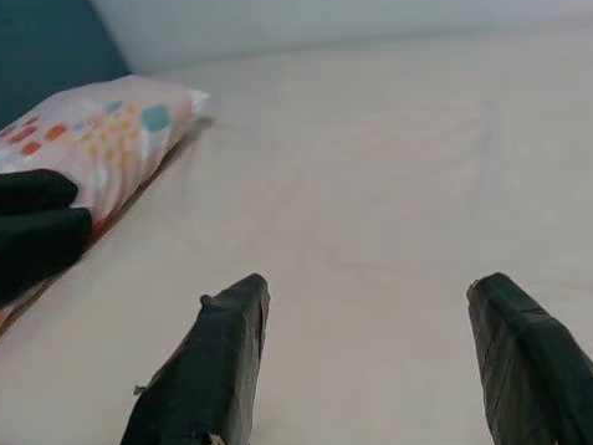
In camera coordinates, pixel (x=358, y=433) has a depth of 40cm.
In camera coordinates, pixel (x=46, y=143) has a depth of 74cm.
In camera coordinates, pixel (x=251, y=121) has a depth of 88cm.
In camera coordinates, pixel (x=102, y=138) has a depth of 75cm.
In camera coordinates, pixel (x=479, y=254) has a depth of 51cm.
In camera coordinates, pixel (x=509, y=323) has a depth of 8cm.
